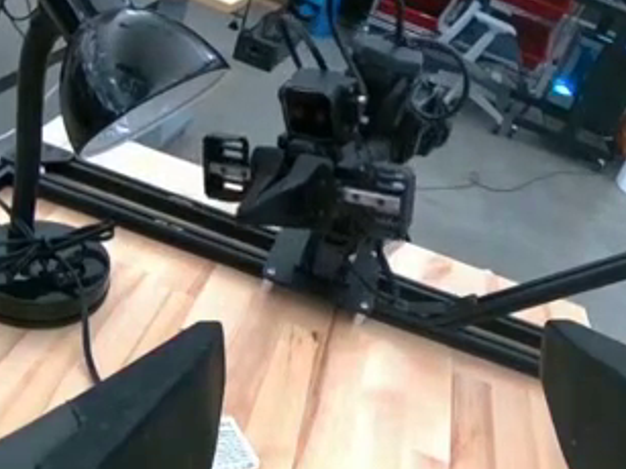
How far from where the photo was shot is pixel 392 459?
584 mm

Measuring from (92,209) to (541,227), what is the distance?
271.9cm

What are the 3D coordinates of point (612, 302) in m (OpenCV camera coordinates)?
(1.146, 0.261, 2.485)

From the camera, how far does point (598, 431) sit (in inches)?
3.45

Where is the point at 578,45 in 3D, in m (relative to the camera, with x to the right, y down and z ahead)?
(1.578, -1.122, 3.883)

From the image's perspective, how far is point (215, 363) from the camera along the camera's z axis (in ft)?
0.319

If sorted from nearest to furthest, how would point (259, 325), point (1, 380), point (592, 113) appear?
point (1, 380), point (259, 325), point (592, 113)

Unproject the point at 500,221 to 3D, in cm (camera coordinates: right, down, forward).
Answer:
(86.9, -6.1, 303.5)

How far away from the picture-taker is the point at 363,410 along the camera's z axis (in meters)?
0.623

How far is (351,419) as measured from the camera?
1.998 feet

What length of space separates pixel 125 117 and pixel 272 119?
106.83 inches

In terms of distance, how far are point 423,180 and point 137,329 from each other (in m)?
2.628

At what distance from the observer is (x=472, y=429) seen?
25.46 inches

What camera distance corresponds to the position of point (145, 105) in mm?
451

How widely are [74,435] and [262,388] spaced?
55.4 centimetres

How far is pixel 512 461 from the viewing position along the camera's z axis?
626 millimetres

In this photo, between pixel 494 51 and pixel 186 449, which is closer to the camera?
pixel 186 449

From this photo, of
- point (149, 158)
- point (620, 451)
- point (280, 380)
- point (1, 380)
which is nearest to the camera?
point (620, 451)

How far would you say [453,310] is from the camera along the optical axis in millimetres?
731

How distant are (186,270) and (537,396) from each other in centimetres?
40.8

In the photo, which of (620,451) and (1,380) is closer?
(620,451)

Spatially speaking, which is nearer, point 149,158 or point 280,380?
point 280,380

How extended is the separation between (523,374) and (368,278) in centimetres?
20.8
